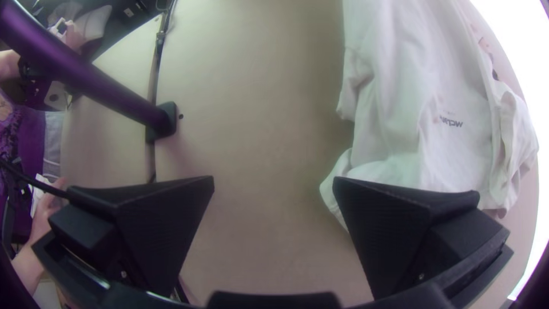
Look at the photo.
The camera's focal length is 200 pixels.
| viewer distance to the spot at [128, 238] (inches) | 1.6 |
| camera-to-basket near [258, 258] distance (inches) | not in the image |
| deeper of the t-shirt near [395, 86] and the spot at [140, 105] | spot at [140, 105] |
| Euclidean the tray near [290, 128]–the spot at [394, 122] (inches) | not found |
